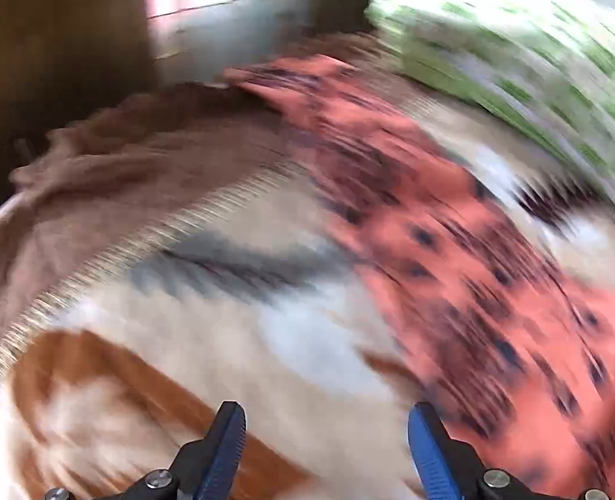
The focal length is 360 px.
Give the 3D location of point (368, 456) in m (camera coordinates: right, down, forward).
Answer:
(0.028, 0.093, 0.143)

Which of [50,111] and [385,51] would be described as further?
[50,111]

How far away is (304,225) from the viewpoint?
21.7 centimetres

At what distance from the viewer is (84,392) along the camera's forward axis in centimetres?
13.9

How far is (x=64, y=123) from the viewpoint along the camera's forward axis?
0.517 m

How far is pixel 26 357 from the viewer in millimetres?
146

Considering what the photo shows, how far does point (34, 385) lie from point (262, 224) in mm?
158

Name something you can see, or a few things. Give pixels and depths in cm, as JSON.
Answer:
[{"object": "blanket", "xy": [338, 336], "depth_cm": 17.8}, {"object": "orange floral garment", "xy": [490, 295], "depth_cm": 20.3}]

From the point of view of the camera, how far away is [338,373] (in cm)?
16.6

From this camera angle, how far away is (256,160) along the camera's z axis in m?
0.243

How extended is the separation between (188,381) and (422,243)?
157 millimetres

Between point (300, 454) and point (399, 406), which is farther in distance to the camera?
point (399, 406)

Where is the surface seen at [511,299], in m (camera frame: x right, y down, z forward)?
(0.131, 0.028, 0.205)

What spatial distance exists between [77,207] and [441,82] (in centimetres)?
36.6

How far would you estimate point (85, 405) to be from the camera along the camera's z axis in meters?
0.136

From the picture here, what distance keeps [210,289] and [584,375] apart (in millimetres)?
223

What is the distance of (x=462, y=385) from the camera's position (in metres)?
0.171
